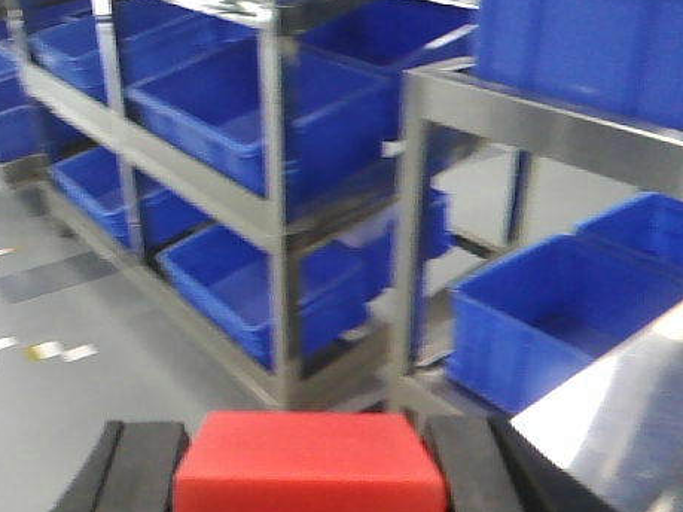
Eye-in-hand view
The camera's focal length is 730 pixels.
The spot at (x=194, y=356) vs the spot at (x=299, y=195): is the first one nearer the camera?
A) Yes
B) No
B
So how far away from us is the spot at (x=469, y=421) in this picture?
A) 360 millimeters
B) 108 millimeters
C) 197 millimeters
B
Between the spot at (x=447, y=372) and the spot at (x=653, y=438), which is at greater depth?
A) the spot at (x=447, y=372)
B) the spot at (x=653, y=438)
A
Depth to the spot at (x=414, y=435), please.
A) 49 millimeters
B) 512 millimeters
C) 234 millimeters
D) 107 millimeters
D
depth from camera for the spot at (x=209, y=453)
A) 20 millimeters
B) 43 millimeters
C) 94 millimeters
C
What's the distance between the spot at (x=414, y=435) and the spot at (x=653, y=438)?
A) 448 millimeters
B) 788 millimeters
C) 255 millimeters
A
